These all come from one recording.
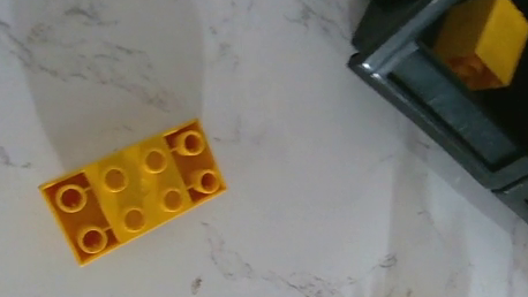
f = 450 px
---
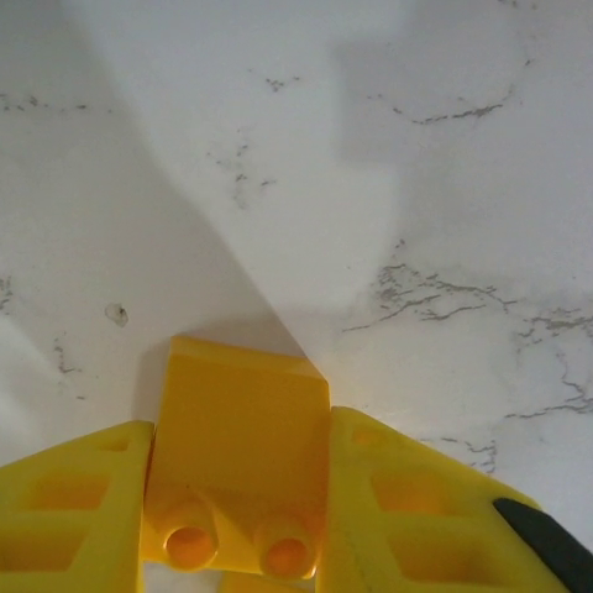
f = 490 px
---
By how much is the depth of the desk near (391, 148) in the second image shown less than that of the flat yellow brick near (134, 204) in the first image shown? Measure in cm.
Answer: 6.7 cm.
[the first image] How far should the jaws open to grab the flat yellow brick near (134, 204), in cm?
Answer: 3.1 cm.
